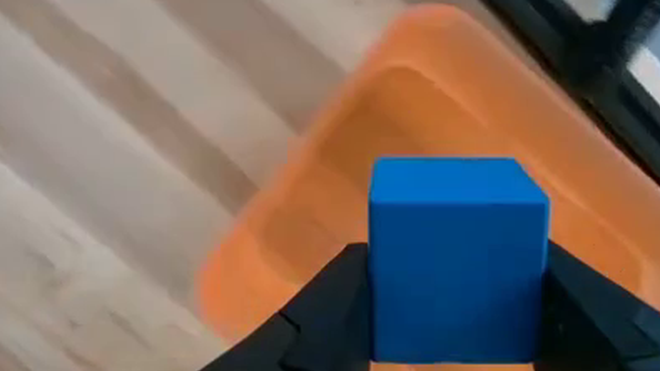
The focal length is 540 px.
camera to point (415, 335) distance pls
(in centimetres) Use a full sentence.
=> The depth of point (415, 335) is 9.3cm.
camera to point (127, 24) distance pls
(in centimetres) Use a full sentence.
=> The depth of point (127, 24) is 22.7cm.
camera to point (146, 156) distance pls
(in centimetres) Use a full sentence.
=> The depth of point (146, 156) is 23.4cm.
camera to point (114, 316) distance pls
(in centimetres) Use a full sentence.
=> The depth of point (114, 316) is 24.1cm.
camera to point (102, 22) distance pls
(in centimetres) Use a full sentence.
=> The depth of point (102, 22) is 22.7cm.
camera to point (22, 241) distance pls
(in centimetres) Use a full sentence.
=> The depth of point (22, 241) is 23.5cm.
